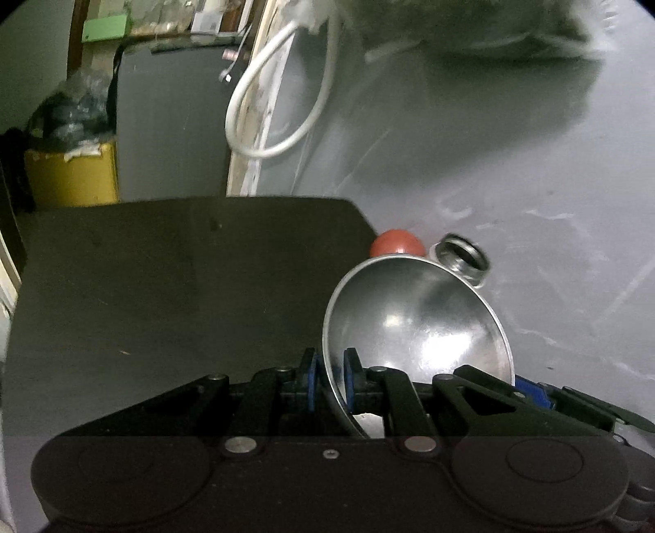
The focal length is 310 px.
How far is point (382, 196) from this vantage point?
0.441 m

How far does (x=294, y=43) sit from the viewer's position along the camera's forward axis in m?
0.456

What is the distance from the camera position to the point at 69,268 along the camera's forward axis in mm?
242

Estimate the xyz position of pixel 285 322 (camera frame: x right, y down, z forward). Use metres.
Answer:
(-0.045, 0.040, 0.297)

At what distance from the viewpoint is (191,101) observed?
0.753 meters

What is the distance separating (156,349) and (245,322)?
8.9 centimetres

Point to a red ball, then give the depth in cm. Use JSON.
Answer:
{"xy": [397, 244], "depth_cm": 34.2}

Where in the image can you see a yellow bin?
(74,172)

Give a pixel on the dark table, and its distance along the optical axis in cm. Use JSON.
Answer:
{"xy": [164, 287], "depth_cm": 27.5}

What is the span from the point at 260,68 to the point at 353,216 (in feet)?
0.920

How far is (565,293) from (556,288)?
11mm

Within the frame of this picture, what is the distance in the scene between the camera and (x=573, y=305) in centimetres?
21.3

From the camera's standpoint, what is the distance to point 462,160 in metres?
0.306

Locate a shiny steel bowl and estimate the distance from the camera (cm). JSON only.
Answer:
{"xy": [418, 328], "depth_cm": 19.9}

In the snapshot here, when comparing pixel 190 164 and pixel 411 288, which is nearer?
pixel 411 288

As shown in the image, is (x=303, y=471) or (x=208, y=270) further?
(x=208, y=270)

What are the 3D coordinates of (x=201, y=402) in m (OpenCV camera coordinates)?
(-0.038, 0.035, 0.078)

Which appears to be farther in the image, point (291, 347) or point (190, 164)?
point (190, 164)

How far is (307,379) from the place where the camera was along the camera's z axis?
10.9 cm

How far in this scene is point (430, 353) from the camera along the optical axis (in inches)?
7.74

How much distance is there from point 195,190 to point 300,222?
802 millimetres
